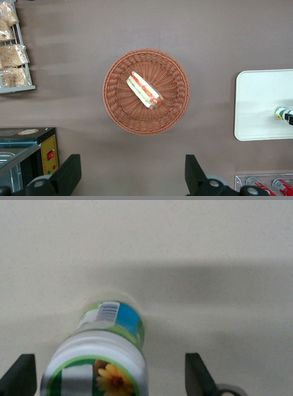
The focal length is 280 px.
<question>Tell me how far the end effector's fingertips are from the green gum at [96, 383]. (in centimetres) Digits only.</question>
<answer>2.2</answer>
